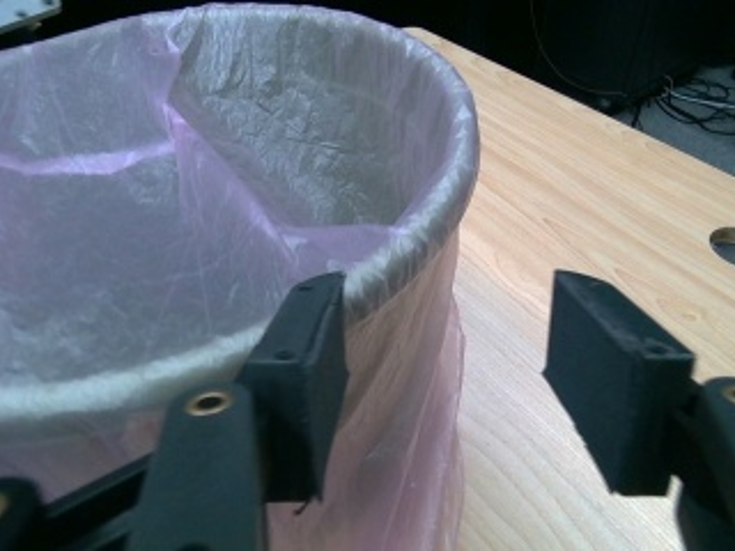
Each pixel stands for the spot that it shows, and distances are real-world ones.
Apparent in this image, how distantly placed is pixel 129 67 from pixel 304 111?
0.266 ft

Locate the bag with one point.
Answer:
(93, 230)

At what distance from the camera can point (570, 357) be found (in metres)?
0.089

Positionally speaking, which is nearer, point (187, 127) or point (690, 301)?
point (187, 127)

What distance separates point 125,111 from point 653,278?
0.360 meters

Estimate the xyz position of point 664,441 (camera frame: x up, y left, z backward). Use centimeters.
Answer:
(-2.4, -4.4, -7.0)

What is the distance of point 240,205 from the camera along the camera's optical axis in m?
0.251

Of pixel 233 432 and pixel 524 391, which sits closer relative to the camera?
pixel 233 432

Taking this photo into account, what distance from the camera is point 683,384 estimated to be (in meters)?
0.066

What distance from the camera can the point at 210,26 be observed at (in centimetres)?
23.9

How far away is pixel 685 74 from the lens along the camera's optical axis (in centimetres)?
176.1

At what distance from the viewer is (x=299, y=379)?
0.225 feet

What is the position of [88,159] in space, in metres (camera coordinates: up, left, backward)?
(0.054, 0.129, -0.242)

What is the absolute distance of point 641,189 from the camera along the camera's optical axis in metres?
0.435

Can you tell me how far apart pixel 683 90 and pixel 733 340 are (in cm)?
185.7

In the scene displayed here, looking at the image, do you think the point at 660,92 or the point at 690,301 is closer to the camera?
the point at 690,301

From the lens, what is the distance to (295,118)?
24.6 centimetres

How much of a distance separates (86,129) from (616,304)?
24.4 centimetres
